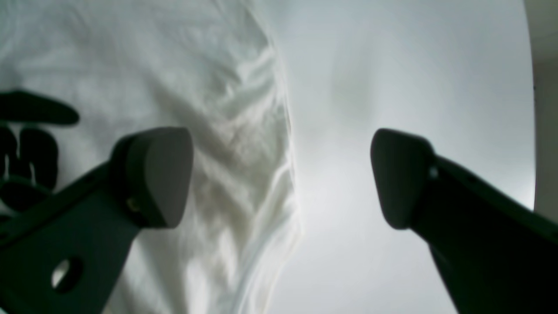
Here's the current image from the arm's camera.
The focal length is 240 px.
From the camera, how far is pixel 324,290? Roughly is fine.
It's 10 in away.
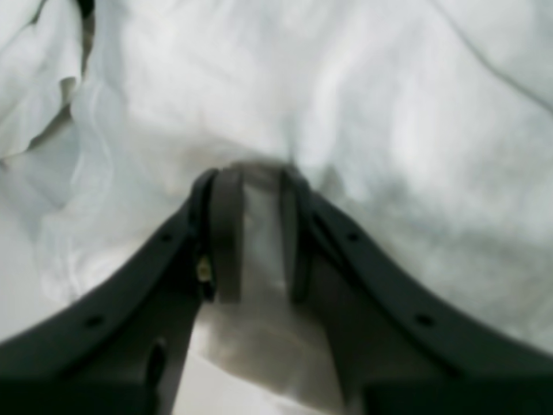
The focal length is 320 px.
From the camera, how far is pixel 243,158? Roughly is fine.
It's 5 in away.
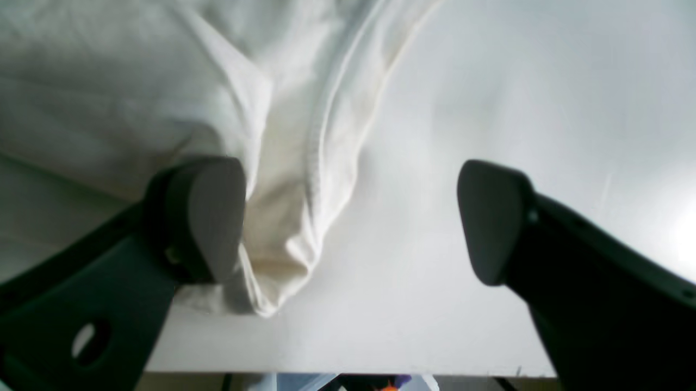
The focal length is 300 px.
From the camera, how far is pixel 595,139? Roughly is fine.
It's 8 in away.
